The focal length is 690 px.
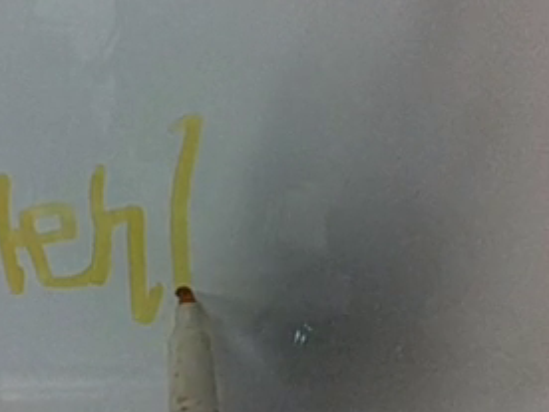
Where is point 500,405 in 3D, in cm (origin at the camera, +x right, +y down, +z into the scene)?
(5.9, 5.1, 16.6)

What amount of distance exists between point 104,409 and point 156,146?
7.2 centimetres

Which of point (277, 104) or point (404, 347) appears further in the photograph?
point (404, 347)

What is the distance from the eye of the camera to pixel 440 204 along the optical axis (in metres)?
0.136

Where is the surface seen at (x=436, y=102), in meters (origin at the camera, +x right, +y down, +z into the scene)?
(0.030, -0.019, 0.125)

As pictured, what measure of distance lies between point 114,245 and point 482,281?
0.260 feet

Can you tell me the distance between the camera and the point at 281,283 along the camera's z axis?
143mm

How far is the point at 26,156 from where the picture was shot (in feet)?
0.413

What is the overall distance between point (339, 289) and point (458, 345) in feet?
0.113

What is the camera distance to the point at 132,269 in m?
0.140

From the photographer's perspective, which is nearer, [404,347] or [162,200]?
[162,200]

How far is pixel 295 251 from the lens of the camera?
5.48 inches

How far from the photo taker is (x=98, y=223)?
13.4cm

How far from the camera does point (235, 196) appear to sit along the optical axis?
132 mm

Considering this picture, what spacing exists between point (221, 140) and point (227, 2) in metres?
0.026

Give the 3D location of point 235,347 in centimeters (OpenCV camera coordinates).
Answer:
(-0.8, 3.2, 15.1)

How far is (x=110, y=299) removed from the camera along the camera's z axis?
0.471 ft

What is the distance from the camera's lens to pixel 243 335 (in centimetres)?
15.0

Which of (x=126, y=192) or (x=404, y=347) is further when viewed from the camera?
(x=404, y=347)
